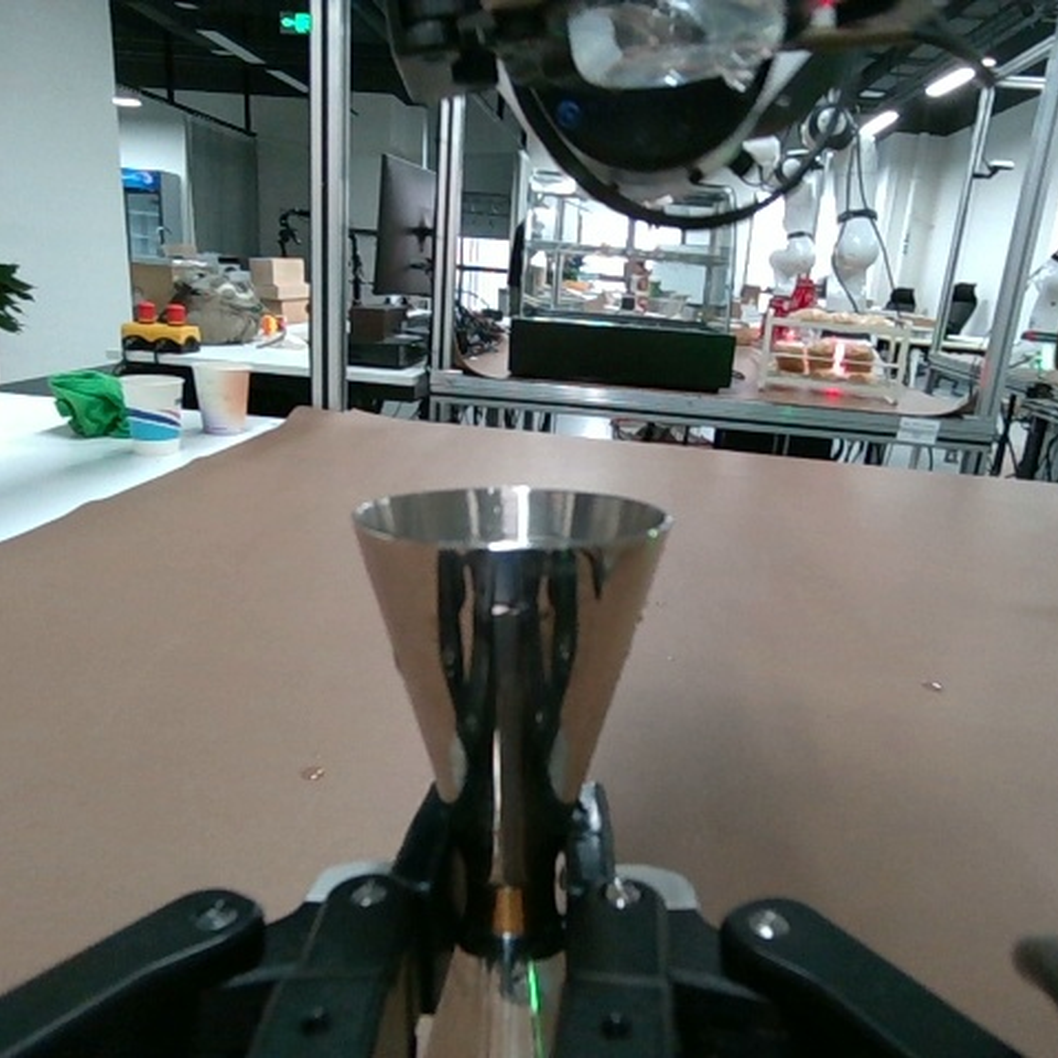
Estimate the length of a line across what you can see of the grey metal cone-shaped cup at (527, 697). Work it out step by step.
Physical size ≈ 7.8 cm
Opposite edges: (509, 488), (553, 977)
Size in the image = √((553 − 509)² + (977 − 488)²) = 491 px
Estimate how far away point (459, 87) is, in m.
0.328
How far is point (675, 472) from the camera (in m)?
1.056
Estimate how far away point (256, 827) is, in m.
0.353
